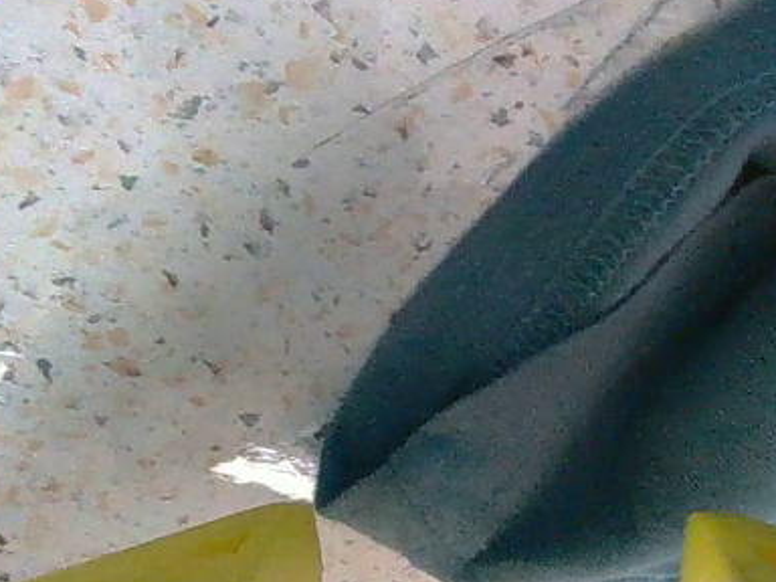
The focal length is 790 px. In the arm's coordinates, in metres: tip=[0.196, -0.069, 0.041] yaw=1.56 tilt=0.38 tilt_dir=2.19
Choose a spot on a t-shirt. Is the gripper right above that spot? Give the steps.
T-shirt: at (712, 304)
Going straight down, the gripper lands at: (448, 451)
Gap right in the image ≈ 0.043 m
Gap up in the image ≈ 0.019 m
Image right, in the arm's axes = (cos(yaw), sin(yaw)) = (cos(1.56), sin(1.56)) = (0.011, 1.000)
Image up, in the arm's axes = (-sin(yaw), cos(yaw)) = (-1.000, 0.011)
Move = gap right × image right + gap up × image up = 0.043 × (0.011, 1.000) + 0.019 × (-1.000, 0.011) = (-0.019, 0.043) m
New position = tip + move = (0.196, -0.069) + (-0.019, 0.043) = (0.177, -0.026) m
Distance to move = √((-0.019)² + 0.043²) = 0.047 m
Lined up (within 0.02 m)? 0.047 ≥ 0.02, so no
